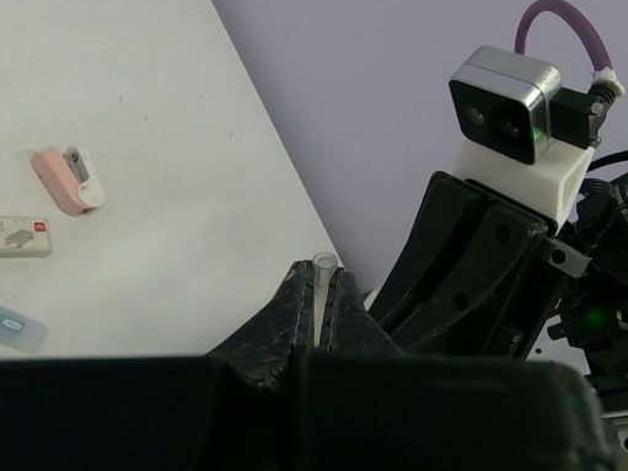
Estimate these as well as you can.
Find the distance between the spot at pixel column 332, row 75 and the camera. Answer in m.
0.790
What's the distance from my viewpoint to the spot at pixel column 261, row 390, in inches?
2.0
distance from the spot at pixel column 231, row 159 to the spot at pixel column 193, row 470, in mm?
666
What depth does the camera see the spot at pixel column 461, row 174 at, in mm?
230
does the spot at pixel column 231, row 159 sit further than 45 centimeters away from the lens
Yes
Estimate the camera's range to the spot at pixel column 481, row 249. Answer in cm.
19.8
